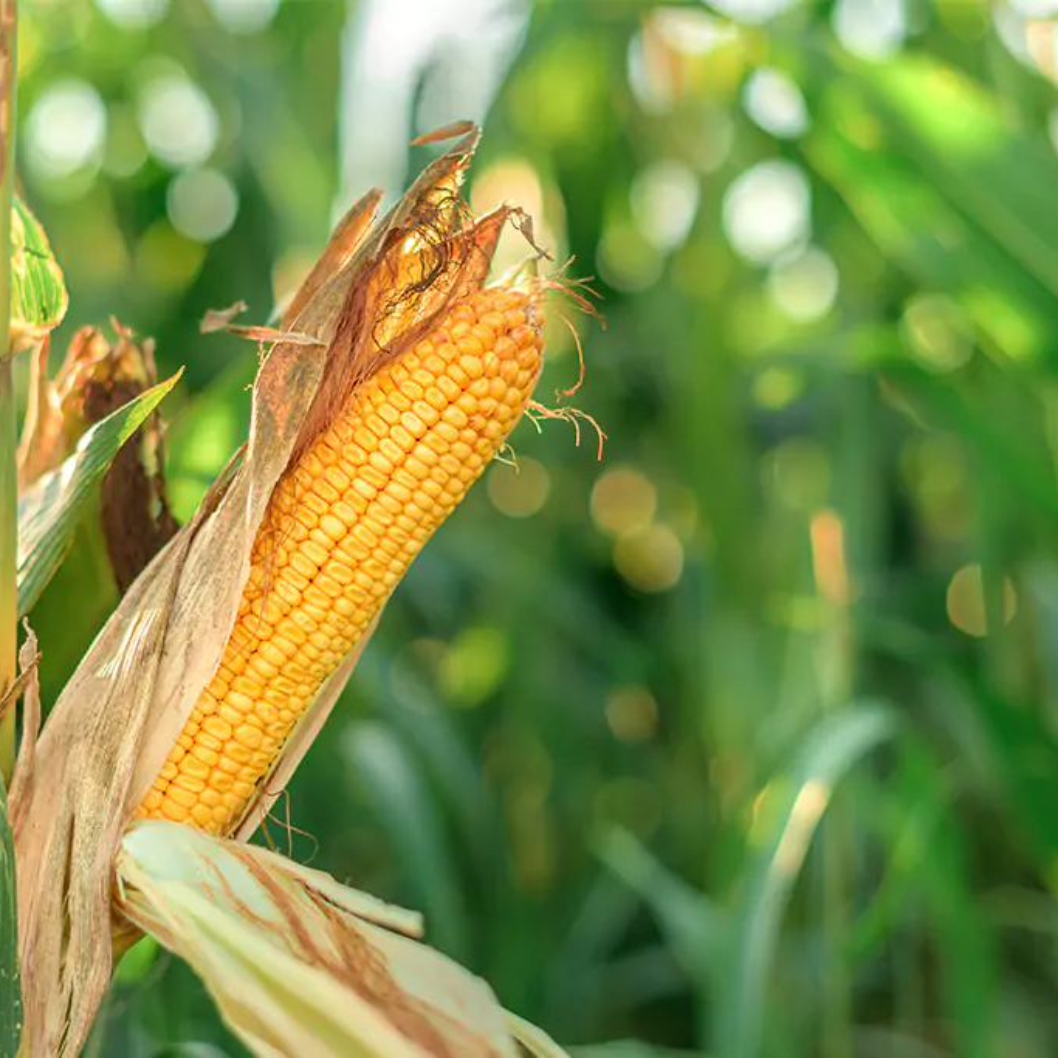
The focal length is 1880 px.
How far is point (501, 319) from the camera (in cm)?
50.2
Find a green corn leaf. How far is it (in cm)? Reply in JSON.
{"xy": [1003, 234], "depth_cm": 81.1}
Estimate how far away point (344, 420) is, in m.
0.519
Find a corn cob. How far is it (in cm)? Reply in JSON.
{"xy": [349, 542], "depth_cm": 50.8}
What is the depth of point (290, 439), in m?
0.508
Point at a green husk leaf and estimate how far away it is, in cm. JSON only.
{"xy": [72, 494], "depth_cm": 54.3}
